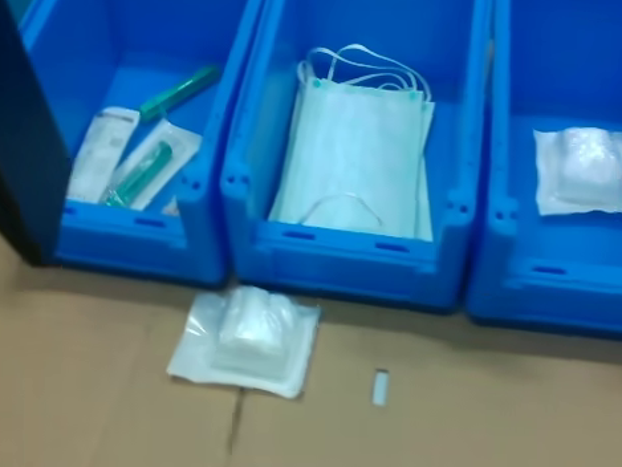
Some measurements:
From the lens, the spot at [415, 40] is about 648 mm away.
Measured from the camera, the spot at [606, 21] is 600 mm away.
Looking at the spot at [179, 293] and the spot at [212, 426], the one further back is the spot at [179, 293].
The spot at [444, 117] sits 664 mm from the camera.
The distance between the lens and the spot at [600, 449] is 480 mm.
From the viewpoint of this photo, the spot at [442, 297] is 531 mm away.
